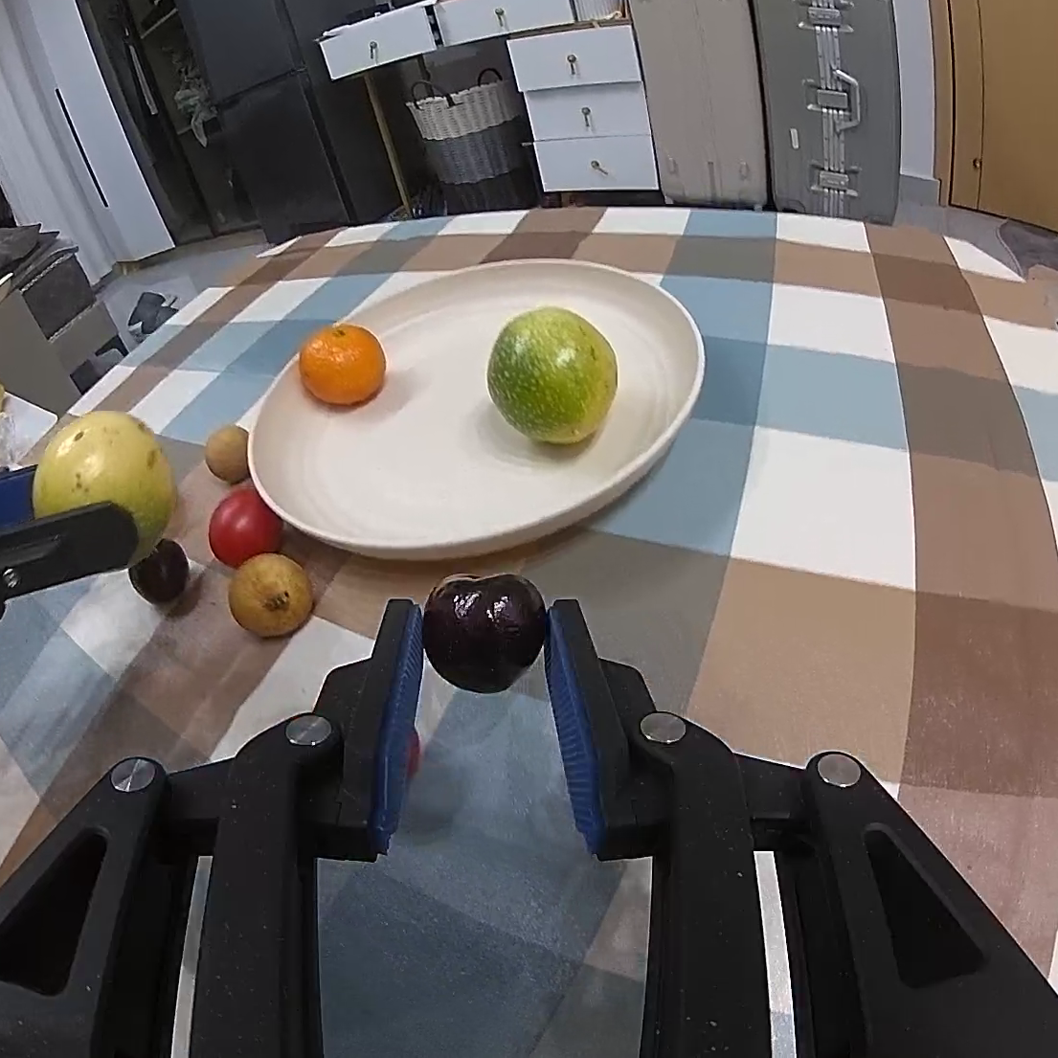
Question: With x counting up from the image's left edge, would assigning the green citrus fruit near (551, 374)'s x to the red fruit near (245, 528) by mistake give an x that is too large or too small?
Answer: too large

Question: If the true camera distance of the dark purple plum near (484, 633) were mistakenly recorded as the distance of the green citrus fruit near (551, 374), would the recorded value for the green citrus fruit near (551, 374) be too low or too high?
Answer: too low

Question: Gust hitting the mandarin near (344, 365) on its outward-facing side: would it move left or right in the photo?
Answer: right

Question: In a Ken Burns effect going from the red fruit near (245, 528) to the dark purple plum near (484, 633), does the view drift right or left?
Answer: right

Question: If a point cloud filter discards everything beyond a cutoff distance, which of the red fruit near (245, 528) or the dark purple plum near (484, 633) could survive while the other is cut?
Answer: the dark purple plum

